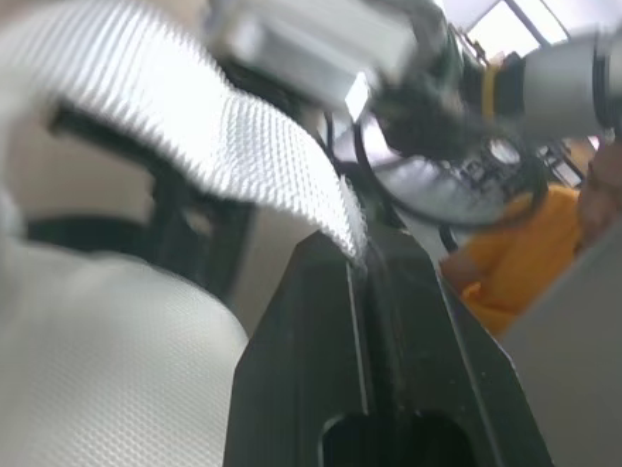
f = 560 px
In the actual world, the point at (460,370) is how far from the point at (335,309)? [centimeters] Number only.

1.5

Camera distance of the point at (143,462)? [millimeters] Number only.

97

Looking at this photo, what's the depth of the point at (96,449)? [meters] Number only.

0.095

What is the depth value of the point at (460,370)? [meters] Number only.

0.061

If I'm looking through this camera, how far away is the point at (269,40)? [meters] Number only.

0.141

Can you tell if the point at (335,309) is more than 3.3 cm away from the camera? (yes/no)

Yes.

